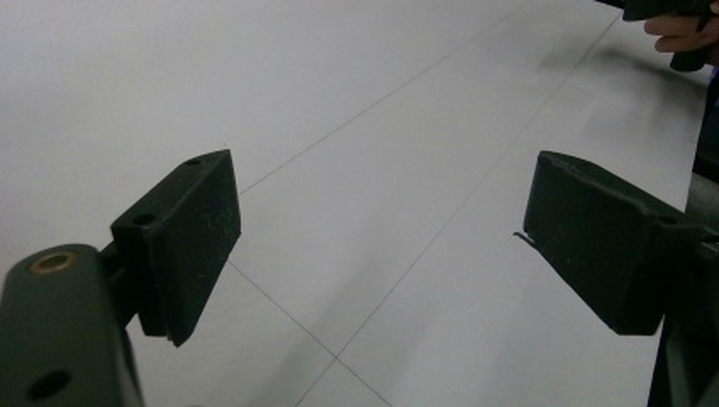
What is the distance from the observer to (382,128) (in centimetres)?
24.5

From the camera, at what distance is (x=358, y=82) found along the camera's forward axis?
279 millimetres

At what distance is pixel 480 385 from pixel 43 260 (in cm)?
14.3

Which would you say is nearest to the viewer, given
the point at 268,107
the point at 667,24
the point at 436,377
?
the point at 436,377

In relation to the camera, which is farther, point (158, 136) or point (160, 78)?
point (160, 78)

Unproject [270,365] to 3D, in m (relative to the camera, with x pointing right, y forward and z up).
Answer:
(-0.033, 0.136, -0.060)

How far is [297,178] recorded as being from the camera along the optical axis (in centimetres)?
20.3

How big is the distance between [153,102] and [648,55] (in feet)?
1.551

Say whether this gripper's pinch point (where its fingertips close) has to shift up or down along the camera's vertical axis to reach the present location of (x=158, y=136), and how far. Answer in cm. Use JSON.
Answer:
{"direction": "up", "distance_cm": 3.4}

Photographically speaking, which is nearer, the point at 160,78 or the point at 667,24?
the point at 160,78

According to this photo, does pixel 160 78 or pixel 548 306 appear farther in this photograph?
pixel 160 78

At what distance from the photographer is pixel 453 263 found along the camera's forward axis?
18.0cm

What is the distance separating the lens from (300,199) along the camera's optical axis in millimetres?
193

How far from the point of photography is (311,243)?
0.577ft

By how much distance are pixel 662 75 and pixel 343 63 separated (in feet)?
1.040

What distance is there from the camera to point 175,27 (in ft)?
0.971

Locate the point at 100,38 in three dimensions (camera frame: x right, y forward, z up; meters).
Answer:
(-0.192, 0.271, 0.123)

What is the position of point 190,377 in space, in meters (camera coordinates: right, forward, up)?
(-0.060, 0.129, -0.062)

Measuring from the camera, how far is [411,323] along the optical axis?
0.511 ft

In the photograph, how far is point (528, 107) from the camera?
28.8 cm

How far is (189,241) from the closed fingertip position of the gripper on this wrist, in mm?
52

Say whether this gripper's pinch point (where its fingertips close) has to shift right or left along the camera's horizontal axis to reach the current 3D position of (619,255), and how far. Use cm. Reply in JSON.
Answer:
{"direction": "right", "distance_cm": 4.8}

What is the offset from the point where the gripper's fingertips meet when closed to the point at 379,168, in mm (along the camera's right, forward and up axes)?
(7, 110, 16)

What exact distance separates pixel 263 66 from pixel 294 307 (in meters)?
0.195

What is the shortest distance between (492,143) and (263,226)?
16.3 cm

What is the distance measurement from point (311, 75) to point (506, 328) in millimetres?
215

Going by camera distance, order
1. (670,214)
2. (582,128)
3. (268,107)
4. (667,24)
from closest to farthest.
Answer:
1. (670,214)
2. (268,107)
3. (582,128)
4. (667,24)
